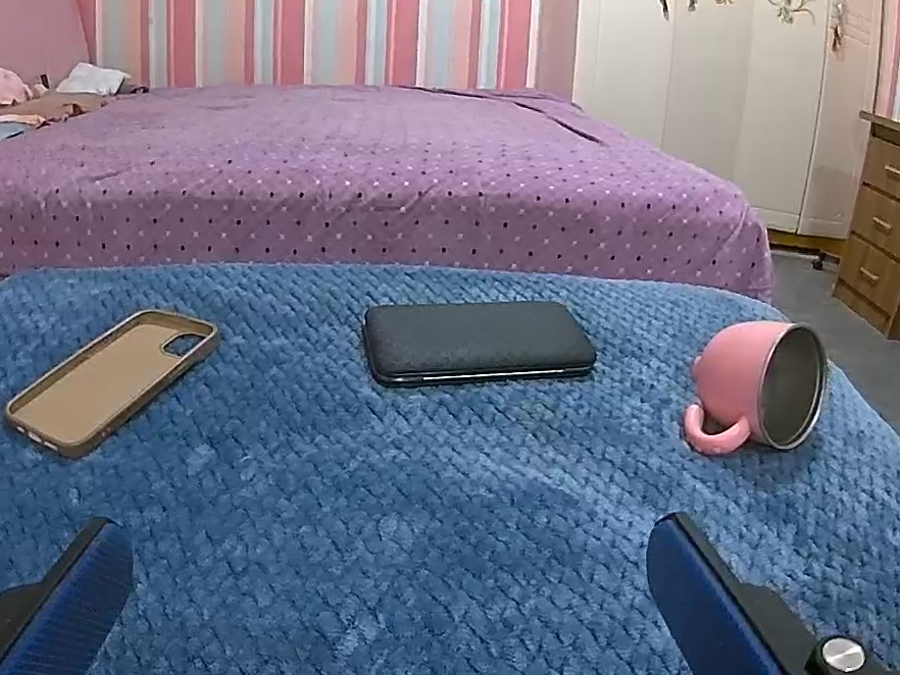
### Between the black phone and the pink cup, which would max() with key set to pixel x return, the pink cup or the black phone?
the pink cup

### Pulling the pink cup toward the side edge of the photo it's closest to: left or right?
right

